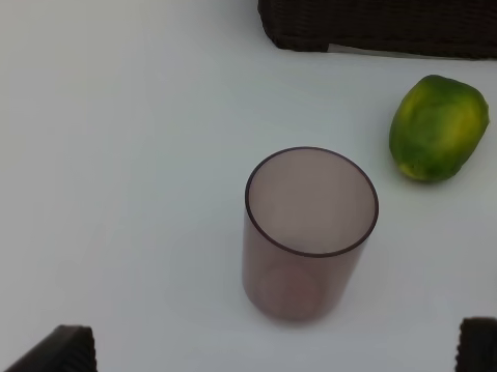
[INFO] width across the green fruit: 6 cm.
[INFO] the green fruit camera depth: 43 cm.
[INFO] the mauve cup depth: 37 cm.
